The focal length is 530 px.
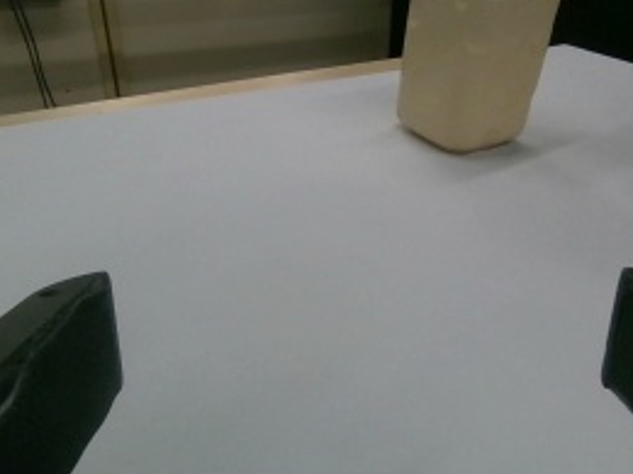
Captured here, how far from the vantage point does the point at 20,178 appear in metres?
0.336

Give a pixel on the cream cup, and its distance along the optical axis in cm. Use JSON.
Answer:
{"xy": [475, 59], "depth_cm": 35.4}

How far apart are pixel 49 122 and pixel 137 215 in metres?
0.166

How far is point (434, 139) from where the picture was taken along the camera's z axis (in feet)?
1.300

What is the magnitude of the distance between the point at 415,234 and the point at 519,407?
12.2 cm

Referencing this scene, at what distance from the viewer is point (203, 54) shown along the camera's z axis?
5.130 ft

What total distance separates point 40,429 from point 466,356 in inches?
7.28

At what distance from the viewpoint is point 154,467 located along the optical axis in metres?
0.173

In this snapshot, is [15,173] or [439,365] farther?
[15,173]

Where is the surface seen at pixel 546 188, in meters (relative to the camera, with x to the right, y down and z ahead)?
(0.155, -0.033, 0.359)

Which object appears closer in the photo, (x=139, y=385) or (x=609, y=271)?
(x=139, y=385)

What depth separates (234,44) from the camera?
5.256ft

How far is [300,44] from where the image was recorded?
172.1 centimetres

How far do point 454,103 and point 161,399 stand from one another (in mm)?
281

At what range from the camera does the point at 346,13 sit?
1.762 metres

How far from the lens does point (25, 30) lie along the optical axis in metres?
1.277

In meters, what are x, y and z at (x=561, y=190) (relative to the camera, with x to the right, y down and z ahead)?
(0.163, -0.031, 0.356)

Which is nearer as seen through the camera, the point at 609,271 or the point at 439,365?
the point at 439,365
